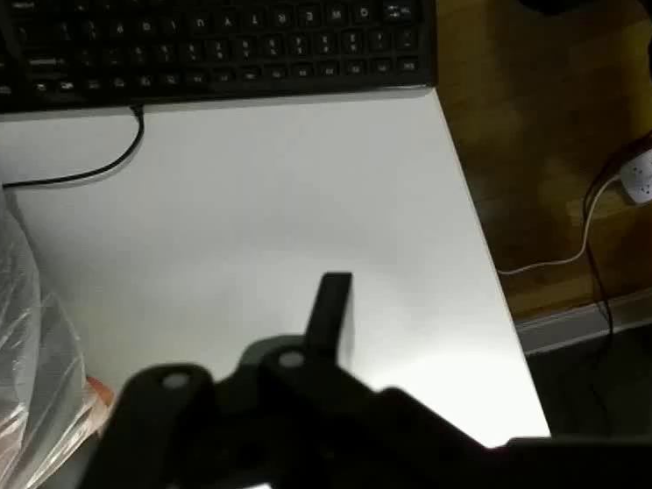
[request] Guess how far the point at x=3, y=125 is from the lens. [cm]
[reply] roughly 53.3 centimeters
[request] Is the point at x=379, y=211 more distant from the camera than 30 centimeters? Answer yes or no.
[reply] yes
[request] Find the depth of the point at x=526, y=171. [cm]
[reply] roughly 134.2 centimeters
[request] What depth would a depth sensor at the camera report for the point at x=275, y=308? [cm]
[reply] roughly 59.7 centimeters
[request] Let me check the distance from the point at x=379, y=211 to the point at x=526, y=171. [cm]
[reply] roughly 90.6 centimeters
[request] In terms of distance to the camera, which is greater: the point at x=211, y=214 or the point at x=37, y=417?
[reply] the point at x=211, y=214
